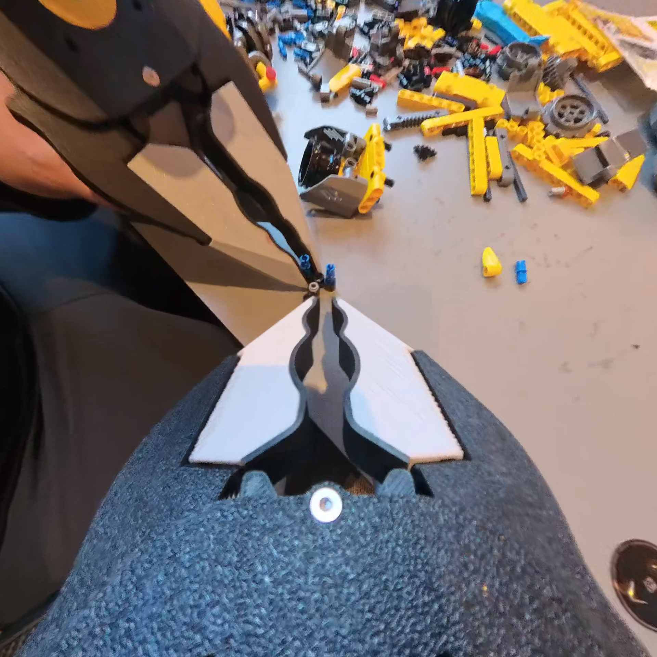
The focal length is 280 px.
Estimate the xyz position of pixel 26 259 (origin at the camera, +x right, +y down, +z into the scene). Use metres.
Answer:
(-0.316, -0.072, 0.289)

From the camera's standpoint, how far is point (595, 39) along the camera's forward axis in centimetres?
24.6

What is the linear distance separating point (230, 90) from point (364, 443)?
0.528ft

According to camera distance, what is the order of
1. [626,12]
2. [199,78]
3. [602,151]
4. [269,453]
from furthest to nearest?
[626,12] > [602,151] > [199,78] > [269,453]

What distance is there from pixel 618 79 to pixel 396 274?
30.1 centimetres

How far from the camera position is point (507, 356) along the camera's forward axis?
167mm

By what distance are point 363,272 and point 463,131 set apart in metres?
0.15

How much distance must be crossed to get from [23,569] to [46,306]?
0.22 meters

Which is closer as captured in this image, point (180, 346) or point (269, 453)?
point (269, 453)

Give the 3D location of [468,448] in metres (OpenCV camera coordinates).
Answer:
(0.034, 0.029, 0.066)

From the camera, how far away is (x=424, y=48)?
24.9 cm

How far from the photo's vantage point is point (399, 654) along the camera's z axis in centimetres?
3.6

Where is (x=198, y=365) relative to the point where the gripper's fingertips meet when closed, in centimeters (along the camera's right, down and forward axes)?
(-12.2, 4.9, 10.7)

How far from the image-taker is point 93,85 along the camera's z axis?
9.8 centimetres

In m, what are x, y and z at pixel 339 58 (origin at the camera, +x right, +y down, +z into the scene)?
(0.010, -0.241, 0.246)

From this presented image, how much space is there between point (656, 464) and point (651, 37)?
16.06 inches

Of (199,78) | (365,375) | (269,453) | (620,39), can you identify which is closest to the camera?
(269,453)

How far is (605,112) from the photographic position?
240mm

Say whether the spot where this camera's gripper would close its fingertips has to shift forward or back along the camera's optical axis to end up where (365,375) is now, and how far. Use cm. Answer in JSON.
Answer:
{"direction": "back", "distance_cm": 6.5}

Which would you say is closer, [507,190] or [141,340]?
[507,190]

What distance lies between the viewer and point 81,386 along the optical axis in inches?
9.61

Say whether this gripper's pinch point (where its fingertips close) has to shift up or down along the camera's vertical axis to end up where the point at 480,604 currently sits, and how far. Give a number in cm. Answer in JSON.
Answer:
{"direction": "down", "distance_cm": 5.5}

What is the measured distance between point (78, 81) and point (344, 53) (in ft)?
0.77

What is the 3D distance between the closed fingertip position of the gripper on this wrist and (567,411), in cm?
14.9

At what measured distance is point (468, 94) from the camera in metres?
0.23

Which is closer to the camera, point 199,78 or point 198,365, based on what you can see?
point 199,78

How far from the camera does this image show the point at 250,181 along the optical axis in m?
0.14
